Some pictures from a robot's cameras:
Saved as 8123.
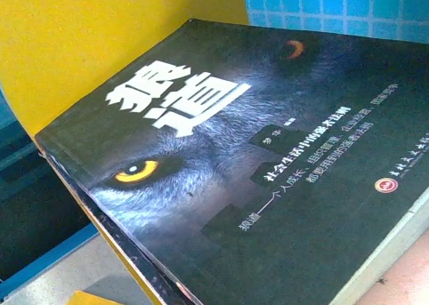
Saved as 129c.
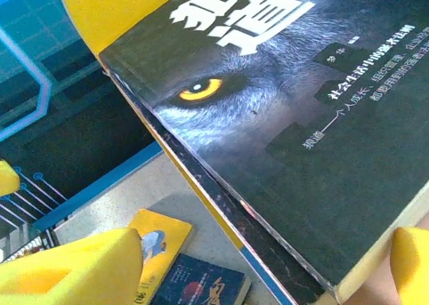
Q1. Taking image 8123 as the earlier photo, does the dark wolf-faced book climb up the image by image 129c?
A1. yes

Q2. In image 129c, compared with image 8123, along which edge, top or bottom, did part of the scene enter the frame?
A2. bottom

